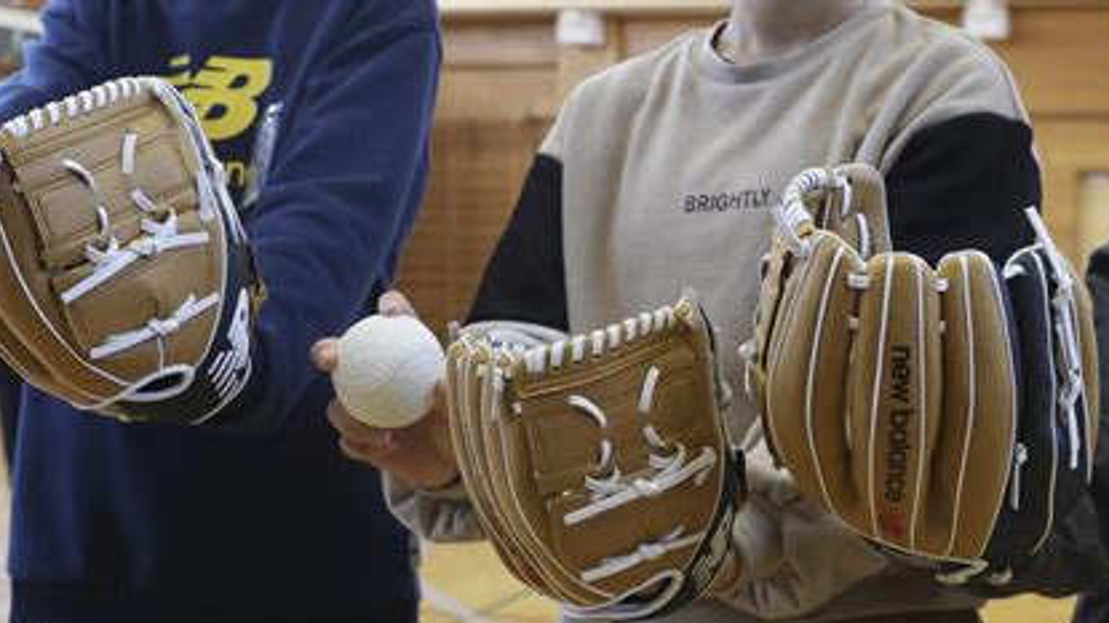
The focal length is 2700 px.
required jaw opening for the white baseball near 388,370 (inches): 2.8
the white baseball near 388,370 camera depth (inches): 67.1
